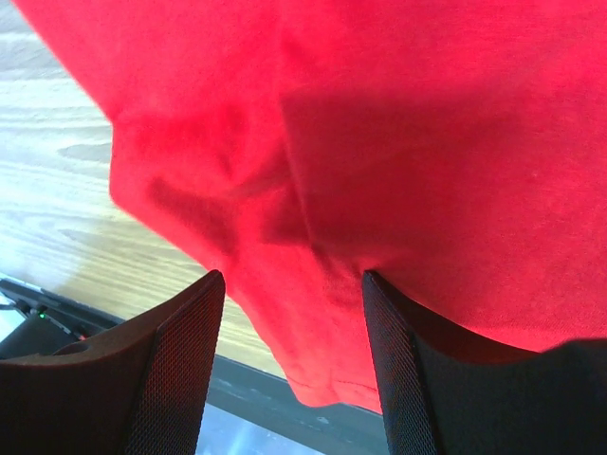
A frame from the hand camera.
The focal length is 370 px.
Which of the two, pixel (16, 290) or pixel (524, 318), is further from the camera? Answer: Pixel (16, 290).
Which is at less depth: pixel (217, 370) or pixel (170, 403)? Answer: Pixel (170, 403).
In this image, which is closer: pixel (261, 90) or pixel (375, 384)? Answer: Pixel (261, 90).
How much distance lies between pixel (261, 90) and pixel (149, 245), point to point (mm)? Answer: Roughly 139 mm.
